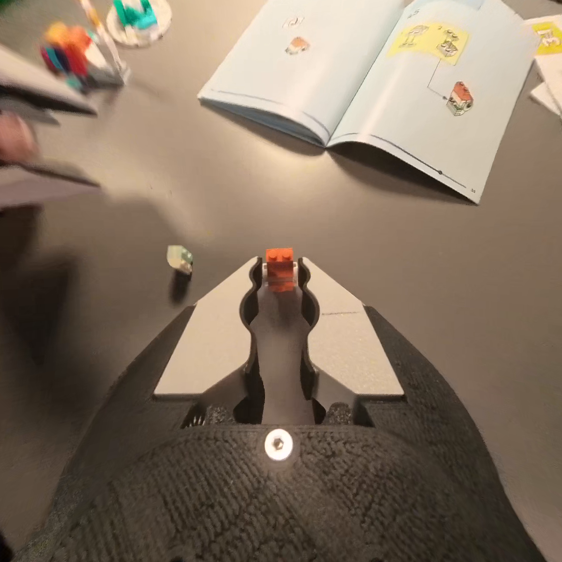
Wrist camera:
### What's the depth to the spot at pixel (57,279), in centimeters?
About 17.6 cm from the camera.

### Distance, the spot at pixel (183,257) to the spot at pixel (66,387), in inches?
approx 4.6 in

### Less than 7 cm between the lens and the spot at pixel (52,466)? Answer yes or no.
No

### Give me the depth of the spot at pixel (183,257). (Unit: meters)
It's roughly 0.160 m from the lens.

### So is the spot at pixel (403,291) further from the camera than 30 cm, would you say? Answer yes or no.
No

